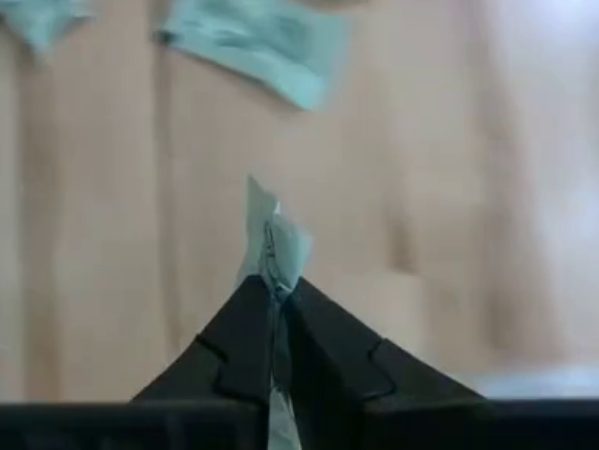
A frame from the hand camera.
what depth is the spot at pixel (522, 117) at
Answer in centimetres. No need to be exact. Approx. 21 cm.
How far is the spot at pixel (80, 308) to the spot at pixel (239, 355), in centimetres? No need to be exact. Approx. 10 cm.
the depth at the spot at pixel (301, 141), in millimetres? Approx. 175 mm.
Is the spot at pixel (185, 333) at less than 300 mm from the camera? Yes.
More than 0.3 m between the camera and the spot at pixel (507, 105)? No.
